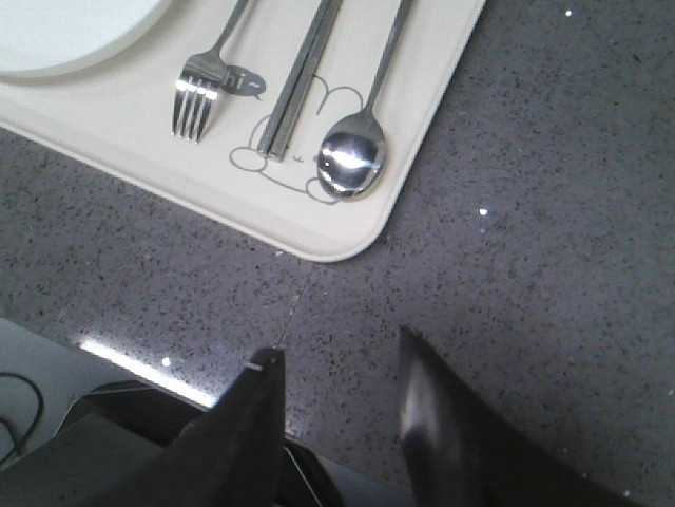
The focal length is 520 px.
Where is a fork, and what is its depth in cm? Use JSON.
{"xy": [205, 73], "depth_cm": 29.8}
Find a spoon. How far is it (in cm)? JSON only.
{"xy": [352, 152], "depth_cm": 28.5}
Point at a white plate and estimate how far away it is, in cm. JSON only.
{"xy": [50, 37], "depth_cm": 31.5}
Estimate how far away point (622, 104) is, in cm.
29.8
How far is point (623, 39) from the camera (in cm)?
30.9
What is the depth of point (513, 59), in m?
0.31
